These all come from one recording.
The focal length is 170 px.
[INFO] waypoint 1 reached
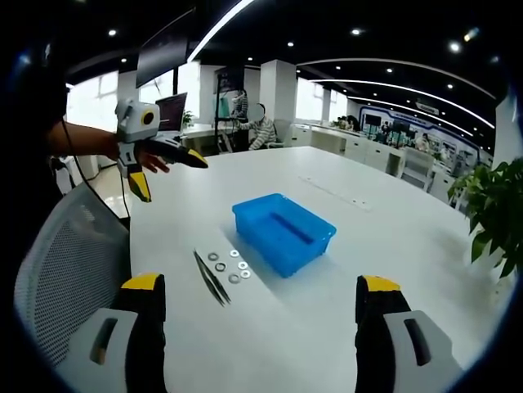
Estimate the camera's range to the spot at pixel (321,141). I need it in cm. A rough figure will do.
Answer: 307 cm
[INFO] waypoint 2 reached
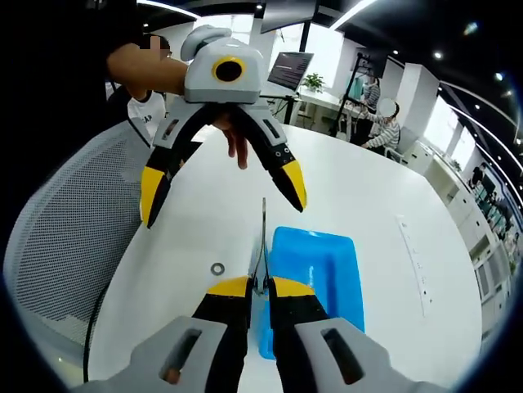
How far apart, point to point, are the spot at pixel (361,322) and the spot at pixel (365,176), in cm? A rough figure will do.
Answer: 47 cm
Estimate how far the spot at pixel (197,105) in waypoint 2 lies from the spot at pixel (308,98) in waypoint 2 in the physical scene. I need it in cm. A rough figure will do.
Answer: 205 cm
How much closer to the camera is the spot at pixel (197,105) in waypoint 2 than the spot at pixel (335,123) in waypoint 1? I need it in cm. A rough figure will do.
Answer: 447 cm
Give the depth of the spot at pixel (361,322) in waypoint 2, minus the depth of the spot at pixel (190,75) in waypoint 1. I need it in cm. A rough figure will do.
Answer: -301 cm
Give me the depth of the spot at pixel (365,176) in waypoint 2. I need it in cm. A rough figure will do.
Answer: 50 cm
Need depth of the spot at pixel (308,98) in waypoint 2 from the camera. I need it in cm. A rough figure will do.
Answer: 176 cm
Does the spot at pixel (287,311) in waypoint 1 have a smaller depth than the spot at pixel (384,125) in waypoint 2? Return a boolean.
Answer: True
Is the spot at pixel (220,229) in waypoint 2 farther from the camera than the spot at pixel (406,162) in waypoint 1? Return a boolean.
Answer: False
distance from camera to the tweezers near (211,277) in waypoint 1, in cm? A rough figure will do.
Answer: 24 cm
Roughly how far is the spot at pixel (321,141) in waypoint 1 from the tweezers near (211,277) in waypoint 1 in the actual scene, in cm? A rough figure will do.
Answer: 333 cm
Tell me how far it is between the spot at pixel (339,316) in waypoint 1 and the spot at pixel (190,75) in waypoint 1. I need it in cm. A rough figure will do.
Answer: 478 cm
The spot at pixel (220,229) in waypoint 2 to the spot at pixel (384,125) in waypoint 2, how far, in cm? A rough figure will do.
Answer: 217 cm
